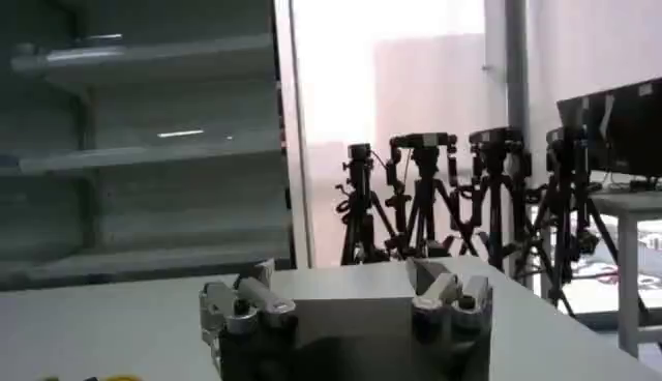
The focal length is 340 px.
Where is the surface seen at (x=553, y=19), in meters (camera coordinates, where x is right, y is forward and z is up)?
(1.084, 1.679, 0.880)

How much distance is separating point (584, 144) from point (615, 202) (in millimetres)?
268

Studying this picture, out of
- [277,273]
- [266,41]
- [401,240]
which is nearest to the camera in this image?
[277,273]

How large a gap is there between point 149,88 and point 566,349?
1.67m

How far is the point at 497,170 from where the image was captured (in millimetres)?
1308

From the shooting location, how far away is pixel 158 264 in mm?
1158

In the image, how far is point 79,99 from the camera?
145.2 centimetres

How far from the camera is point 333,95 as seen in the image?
5.478 ft

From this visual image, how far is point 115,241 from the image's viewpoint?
1484 millimetres

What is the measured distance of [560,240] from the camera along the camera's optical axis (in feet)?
4.13

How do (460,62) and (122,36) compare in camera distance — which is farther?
(460,62)

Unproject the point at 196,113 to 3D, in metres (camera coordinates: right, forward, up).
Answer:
(-0.613, 1.505, 0.369)

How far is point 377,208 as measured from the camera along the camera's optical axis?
4.196 ft

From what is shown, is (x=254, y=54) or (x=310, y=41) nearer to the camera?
(x=254, y=54)

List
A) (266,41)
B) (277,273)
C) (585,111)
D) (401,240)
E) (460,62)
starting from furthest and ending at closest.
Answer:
(460,62), (585,111), (401,240), (266,41), (277,273)

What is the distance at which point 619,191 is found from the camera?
4.710ft

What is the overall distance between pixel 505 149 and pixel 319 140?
821 millimetres

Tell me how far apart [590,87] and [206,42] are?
1.81m

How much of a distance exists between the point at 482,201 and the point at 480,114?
54.7 centimetres

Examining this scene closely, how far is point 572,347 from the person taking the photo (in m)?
0.36

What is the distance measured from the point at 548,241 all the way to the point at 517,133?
464 millimetres

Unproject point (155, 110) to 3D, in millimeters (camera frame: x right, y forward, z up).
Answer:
(-791, 1500, 382)

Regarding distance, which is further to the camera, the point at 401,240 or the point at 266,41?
the point at 401,240
